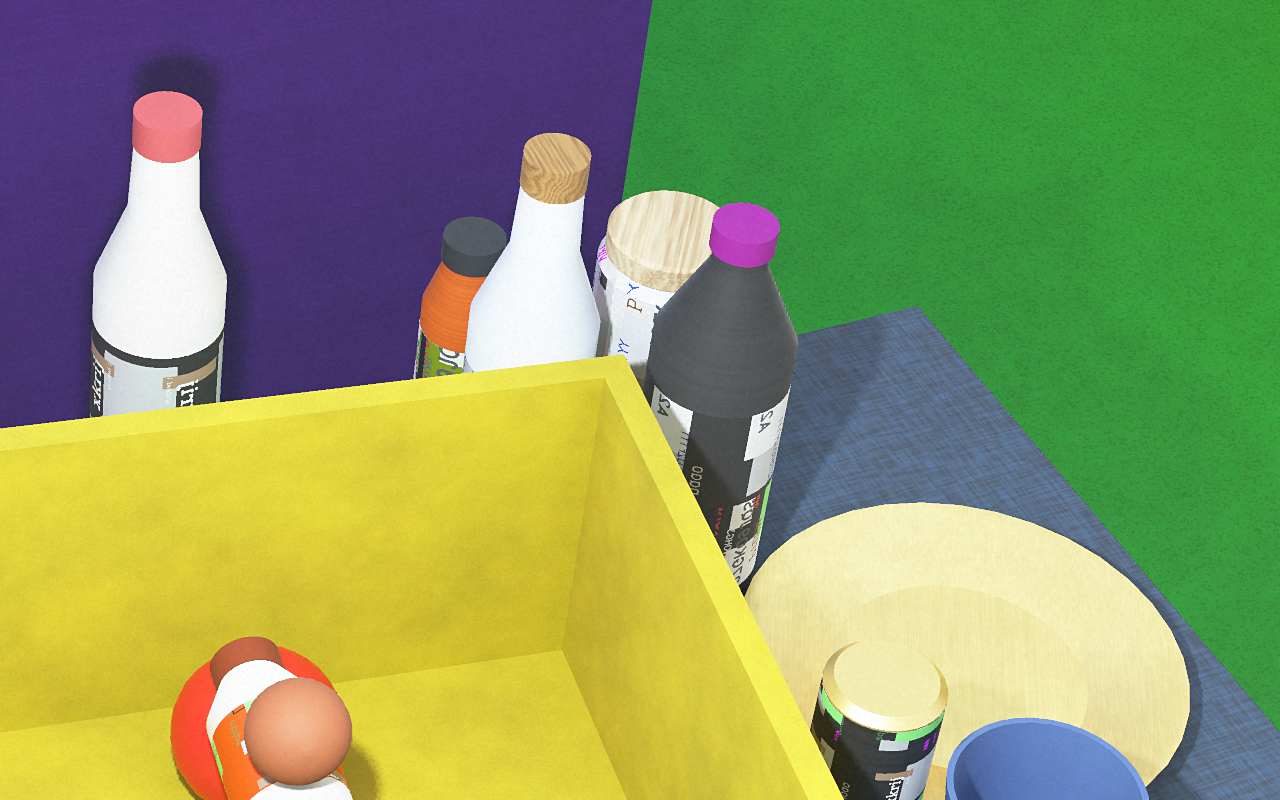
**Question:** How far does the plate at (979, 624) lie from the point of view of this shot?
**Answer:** 1.65 m

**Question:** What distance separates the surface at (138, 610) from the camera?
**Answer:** 1.50 m

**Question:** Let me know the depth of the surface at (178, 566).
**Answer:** 1.49 m

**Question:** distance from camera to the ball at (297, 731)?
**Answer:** 1.34 m

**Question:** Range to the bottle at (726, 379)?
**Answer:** 1.54 m

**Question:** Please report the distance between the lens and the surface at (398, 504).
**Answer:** 1.50 m

